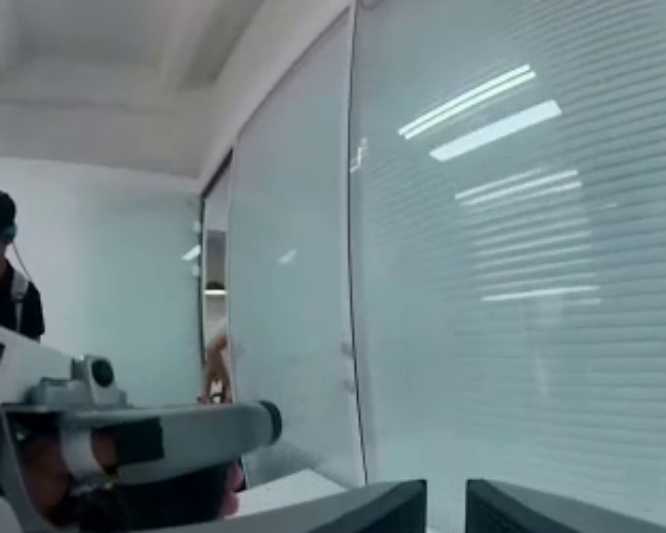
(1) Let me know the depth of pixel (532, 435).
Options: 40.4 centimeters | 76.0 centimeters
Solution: 40.4 centimeters
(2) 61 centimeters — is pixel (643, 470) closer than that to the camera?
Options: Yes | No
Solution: Yes
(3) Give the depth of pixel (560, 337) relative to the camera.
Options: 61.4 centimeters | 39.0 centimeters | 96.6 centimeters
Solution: 39.0 centimeters
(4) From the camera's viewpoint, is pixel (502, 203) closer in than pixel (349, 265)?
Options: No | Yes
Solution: Yes
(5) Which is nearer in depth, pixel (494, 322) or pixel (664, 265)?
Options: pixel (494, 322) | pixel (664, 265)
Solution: pixel (664, 265)
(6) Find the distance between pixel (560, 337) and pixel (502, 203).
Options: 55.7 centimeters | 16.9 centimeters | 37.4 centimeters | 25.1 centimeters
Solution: 25.1 centimeters
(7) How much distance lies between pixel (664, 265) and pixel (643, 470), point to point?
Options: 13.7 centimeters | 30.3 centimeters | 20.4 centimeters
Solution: 30.3 centimeters
